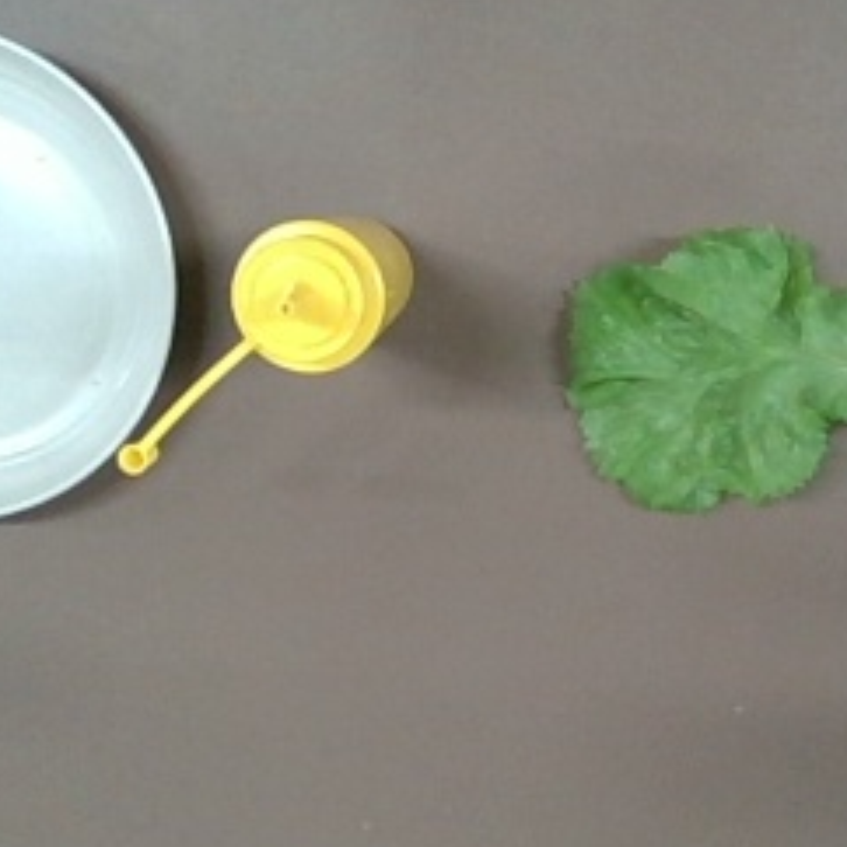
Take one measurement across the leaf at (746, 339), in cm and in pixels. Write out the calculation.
Physical size ≈ 11.0 cm
Edges: (707, 233), (802, 486)
Apparent size = √((802 − 707)² + (486 − 233)²) = 270 px
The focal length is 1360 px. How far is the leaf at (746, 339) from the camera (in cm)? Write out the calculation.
Distance from the camera = focal length × physical size / apparent size = 1360 × 11.0 / 270 = 55.4 cm
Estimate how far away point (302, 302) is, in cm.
41.2
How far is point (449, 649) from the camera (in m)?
0.591
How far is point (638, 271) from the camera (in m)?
0.546
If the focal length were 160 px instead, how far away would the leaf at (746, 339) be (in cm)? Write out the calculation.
Distance from the camera = focal length × physical size / apparent size = 160 × 11.0 / 270 = 6.5 cm
